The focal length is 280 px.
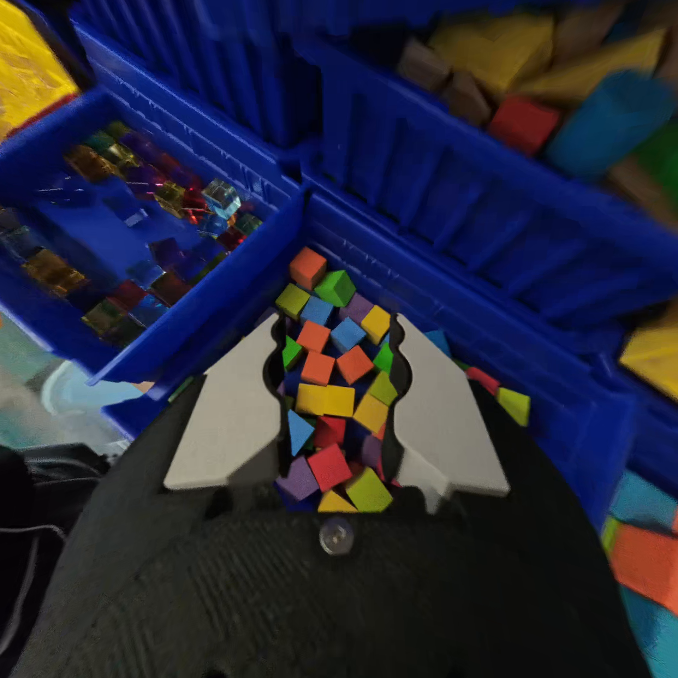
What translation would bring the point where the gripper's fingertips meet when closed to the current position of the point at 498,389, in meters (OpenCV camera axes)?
(0.135, 0.057, 0.088)

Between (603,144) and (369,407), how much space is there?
0.692 feet

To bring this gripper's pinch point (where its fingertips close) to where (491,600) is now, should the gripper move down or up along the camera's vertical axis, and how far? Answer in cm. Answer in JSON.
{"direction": "down", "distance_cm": 5.4}

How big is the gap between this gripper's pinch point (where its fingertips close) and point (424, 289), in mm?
109

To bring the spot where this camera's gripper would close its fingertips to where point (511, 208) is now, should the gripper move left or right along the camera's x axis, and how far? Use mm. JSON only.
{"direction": "right", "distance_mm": 100}

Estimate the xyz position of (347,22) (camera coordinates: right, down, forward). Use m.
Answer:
(0.003, -0.125, 0.112)

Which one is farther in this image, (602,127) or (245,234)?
(245,234)

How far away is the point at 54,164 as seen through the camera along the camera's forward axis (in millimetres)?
308

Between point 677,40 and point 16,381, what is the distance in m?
2.098

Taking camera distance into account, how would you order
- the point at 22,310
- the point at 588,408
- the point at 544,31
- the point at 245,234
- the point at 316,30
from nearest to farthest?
the point at 316,30 < the point at 544,31 < the point at 22,310 < the point at 588,408 < the point at 245,234

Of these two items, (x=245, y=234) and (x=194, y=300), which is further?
(x=245, y=234)

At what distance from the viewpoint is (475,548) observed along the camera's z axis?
4.8 cm

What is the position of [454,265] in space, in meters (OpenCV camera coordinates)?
(0.091, -0.058, 0.224)

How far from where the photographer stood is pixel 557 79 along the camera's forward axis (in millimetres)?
139

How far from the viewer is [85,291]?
0.861ft

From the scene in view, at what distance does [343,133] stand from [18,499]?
568 millimetres

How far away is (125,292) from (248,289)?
102mm

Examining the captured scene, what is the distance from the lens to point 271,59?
7.32 inches

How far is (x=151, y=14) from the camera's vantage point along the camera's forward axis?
0.692 ft

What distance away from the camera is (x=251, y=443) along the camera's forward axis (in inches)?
2.75

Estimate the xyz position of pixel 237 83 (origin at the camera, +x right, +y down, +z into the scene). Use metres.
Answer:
(-0.079, -0.197, 0.220)

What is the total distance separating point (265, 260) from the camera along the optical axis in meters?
0.252

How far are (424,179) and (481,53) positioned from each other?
0.064 metres

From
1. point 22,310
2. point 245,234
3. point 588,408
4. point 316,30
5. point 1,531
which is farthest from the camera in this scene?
point 1,531

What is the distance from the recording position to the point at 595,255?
0.512ft

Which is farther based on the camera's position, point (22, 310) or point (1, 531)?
point (1, 531)

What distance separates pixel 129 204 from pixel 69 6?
0.188 meters
